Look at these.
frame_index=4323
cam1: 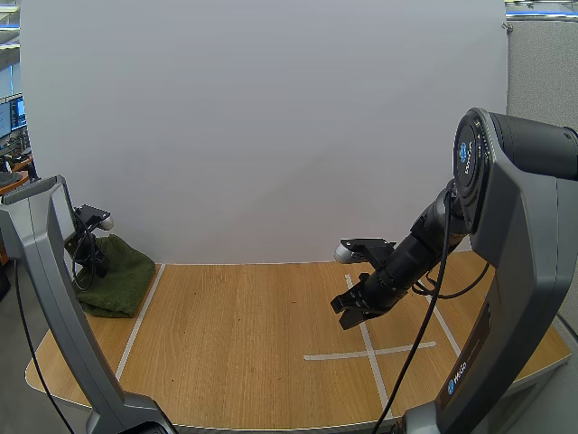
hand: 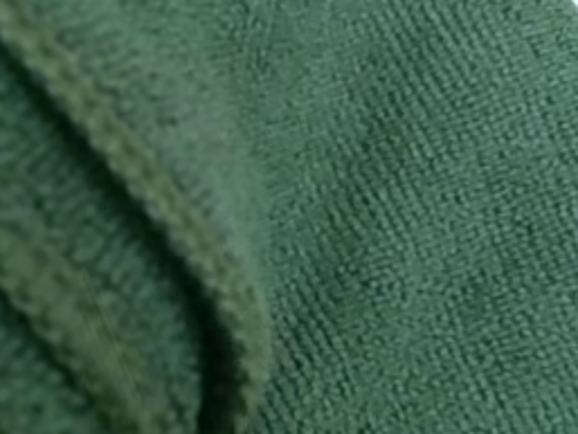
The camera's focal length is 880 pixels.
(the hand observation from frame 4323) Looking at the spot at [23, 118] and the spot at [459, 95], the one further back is the spot at [459, 95].
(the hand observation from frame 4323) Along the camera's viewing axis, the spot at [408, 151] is 6 inches out.
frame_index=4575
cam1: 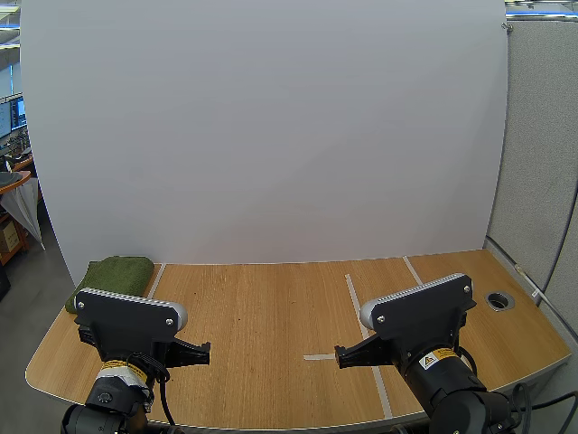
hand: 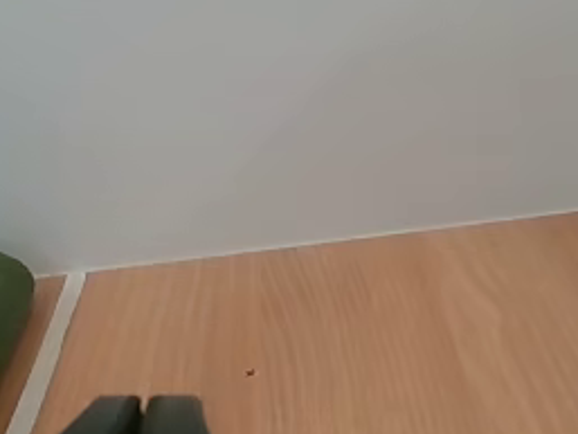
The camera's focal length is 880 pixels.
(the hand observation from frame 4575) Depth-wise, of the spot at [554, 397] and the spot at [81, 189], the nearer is the spot at [554, 397].
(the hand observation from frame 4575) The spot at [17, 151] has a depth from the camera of 19 inches.
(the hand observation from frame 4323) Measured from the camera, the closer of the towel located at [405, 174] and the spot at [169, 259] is the spot at [169, 259].
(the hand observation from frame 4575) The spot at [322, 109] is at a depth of 18 inches.
